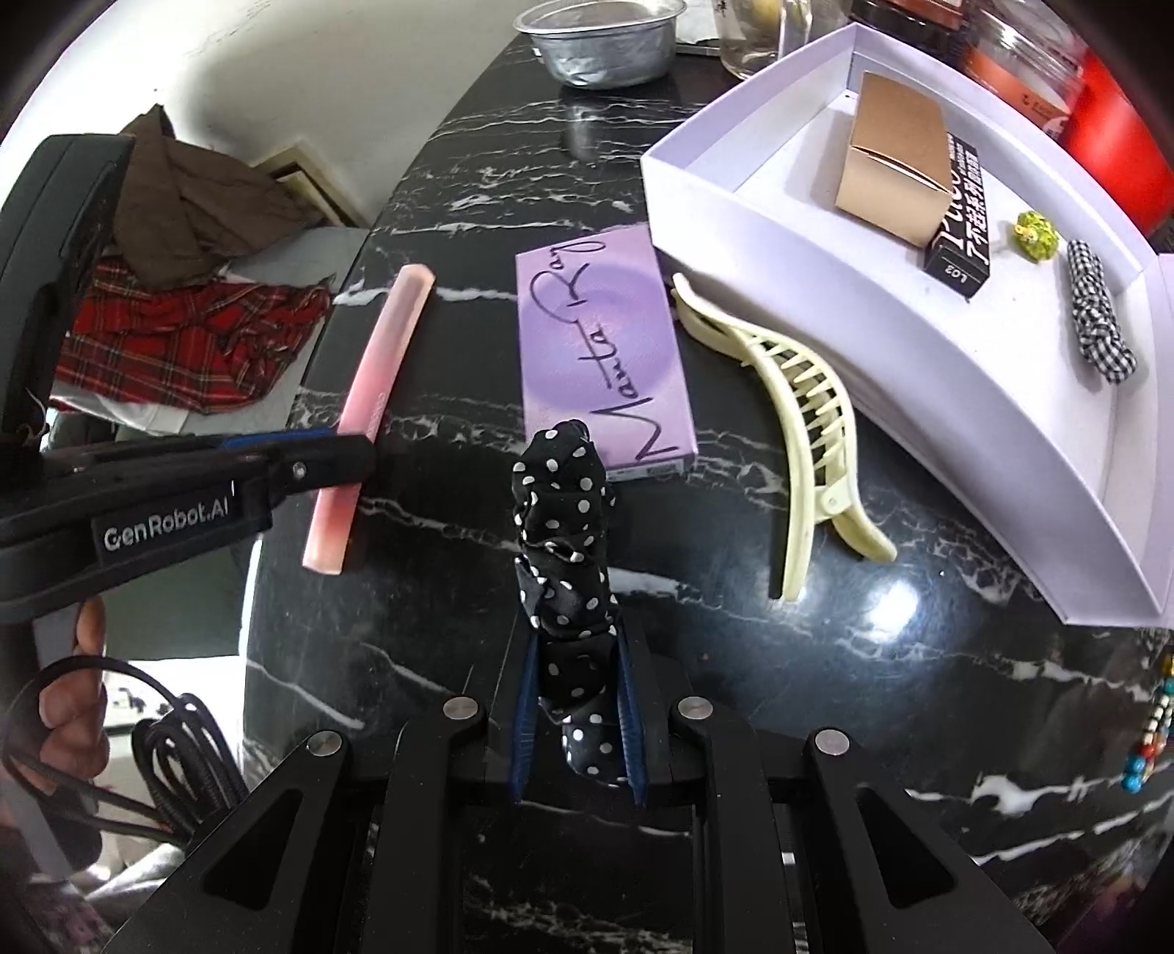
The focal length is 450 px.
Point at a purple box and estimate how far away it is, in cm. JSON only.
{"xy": [601, 359], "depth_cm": 13.5}
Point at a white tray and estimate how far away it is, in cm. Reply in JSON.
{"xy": [910, 376], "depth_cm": 9.6}
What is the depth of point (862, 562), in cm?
12.3
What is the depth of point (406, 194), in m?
0.198
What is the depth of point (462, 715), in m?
0.074
